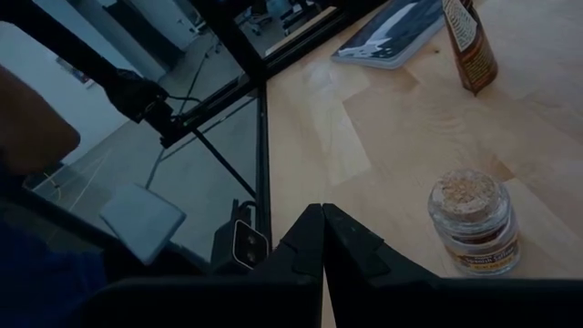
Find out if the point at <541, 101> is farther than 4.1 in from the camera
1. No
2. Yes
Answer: 2
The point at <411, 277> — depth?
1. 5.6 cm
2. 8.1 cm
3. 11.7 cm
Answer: 1
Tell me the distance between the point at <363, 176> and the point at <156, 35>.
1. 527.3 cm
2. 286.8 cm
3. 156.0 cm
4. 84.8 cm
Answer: 1
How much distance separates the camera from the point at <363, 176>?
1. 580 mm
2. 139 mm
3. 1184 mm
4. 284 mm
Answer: 4
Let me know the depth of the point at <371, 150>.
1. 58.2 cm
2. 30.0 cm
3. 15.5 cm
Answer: 2
